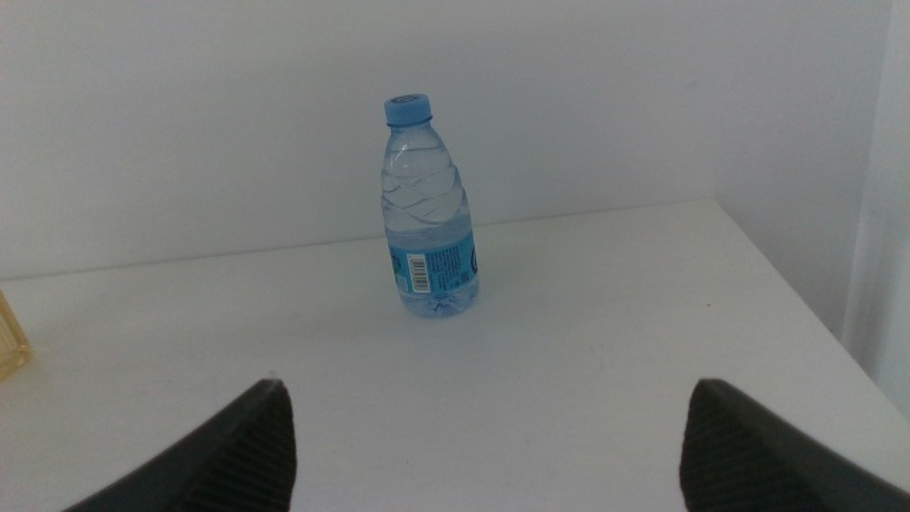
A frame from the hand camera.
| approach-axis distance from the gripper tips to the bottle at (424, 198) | 33.6 cm |
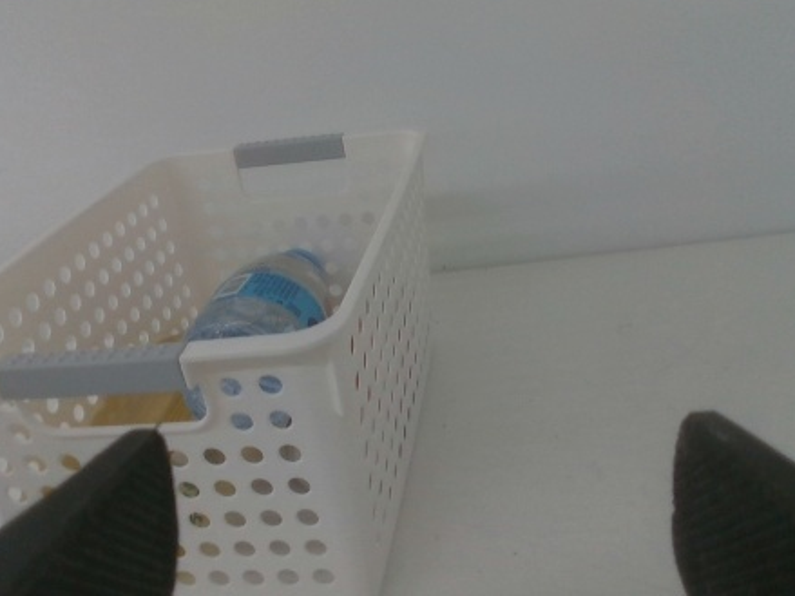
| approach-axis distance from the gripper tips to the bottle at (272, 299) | 27.0 cm |
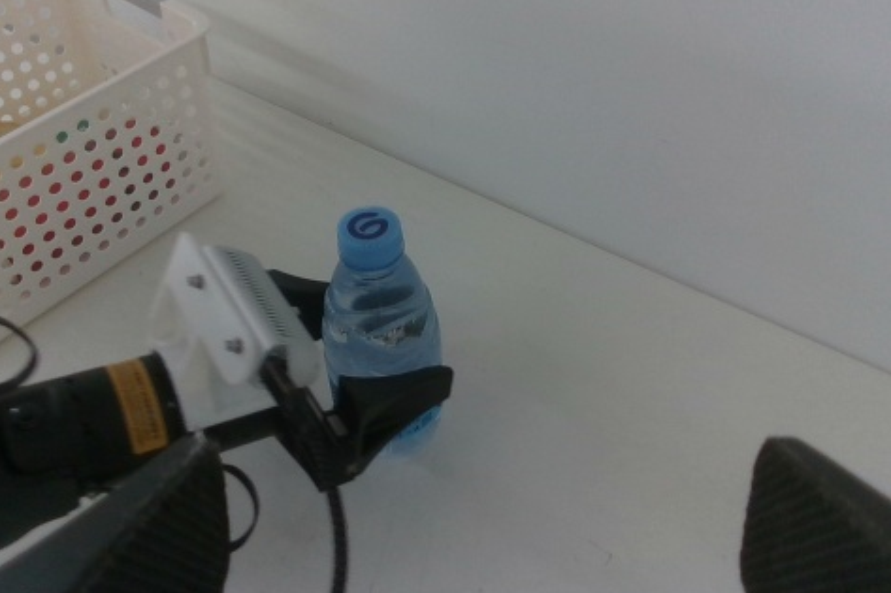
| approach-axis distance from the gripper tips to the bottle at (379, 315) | 29.0 cm |
